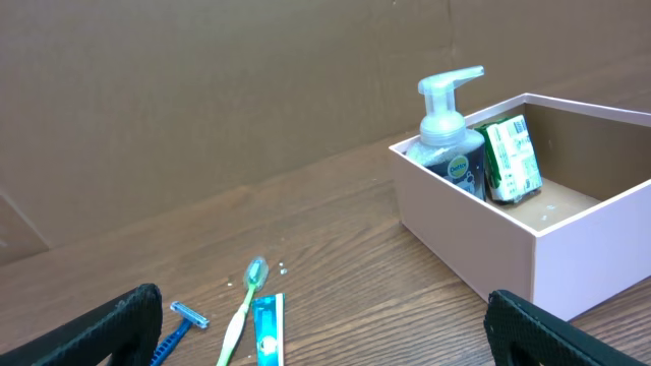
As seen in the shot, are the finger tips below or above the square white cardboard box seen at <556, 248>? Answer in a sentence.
In the shot, the finger tips are below the square white cardboard box seen at <556, 248>.

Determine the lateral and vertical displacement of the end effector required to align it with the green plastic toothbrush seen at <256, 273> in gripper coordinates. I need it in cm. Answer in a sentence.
The alignment correction needed for the green plastic toothbrush seen at <256, 273> in the gripper's frame is 7.8 cm to the left and 18.0 cm down.

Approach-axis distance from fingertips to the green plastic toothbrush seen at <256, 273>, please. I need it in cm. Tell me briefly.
Roughly 21.5 cm.

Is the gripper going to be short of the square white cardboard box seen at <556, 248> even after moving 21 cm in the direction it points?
nope

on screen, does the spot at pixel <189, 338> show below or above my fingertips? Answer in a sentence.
In the frame, the spot at pixel <189, 338> is below the fingertips.

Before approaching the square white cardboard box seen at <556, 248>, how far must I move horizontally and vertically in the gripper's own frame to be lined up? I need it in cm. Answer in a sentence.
Move the gripper 14.2 cm to the right and 5.2 cm down.

